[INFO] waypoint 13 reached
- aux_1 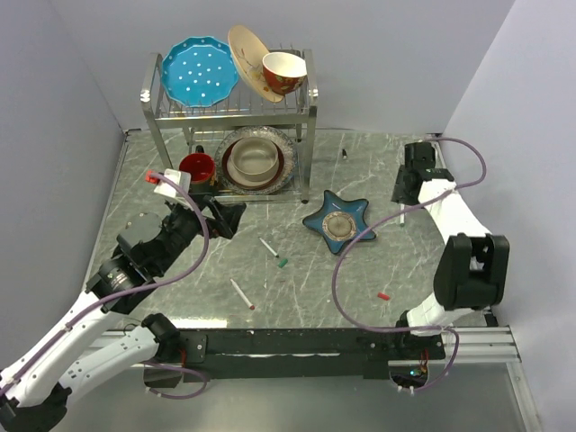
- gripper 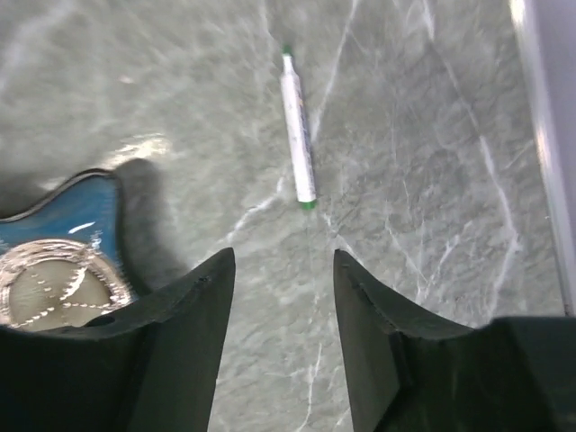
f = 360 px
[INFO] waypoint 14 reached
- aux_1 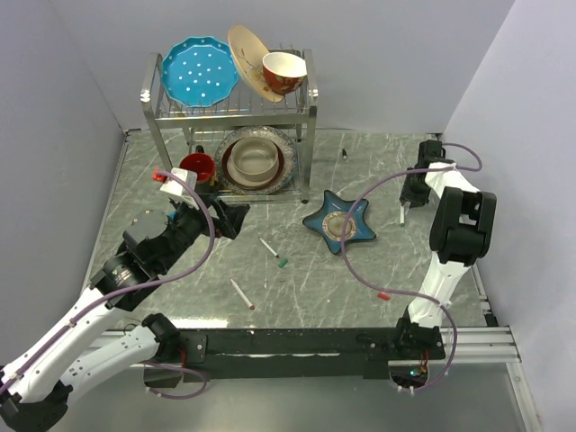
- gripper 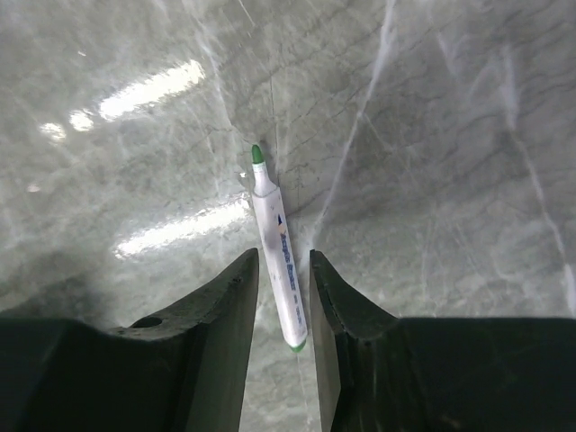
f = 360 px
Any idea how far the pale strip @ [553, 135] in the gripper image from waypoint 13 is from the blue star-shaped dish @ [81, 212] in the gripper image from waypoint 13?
34.7 centimetres.

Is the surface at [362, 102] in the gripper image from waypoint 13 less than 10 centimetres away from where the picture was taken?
No.

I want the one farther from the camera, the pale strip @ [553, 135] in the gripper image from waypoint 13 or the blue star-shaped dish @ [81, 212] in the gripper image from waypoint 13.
The pale strip.

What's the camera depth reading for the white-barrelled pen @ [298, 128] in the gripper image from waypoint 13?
24.3 centimetres.

